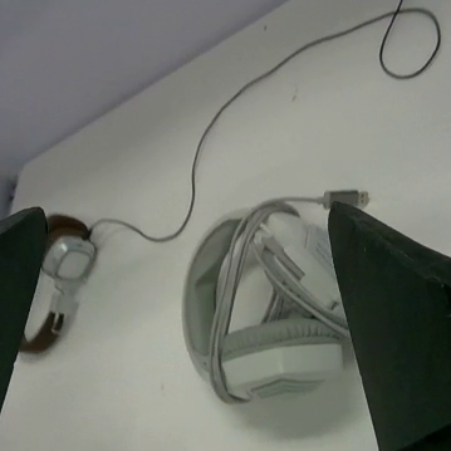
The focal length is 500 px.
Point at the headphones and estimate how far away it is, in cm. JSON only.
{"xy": [285, 354], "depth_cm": 37.5}
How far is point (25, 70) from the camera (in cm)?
85.5
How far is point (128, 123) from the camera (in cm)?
86.4
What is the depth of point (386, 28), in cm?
59.8
